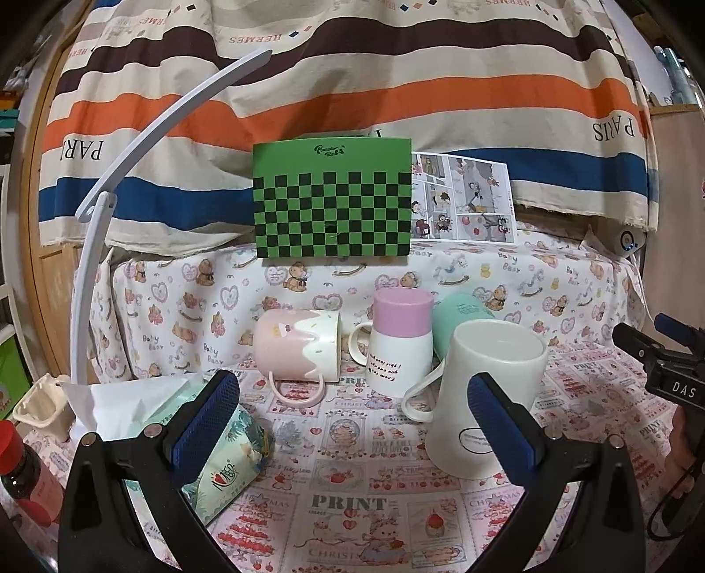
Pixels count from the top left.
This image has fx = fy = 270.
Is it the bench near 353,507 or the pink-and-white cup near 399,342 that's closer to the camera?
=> bench
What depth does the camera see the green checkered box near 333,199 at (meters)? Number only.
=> 0.275
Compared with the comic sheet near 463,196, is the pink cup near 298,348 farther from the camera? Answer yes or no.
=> no
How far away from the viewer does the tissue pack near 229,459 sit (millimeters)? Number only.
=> 156
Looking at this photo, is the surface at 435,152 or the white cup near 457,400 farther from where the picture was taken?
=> surface at 435,152
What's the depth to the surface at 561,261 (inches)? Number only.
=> 12.4
